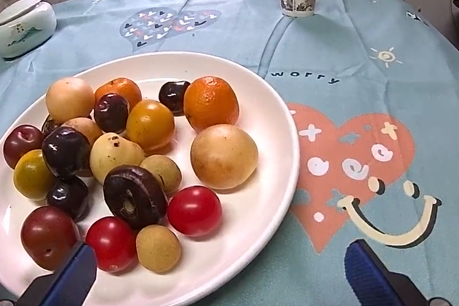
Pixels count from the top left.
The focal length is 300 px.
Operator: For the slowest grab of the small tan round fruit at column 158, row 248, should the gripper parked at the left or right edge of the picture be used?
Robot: Right.
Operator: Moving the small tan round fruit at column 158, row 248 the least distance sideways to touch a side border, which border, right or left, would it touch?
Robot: Left.
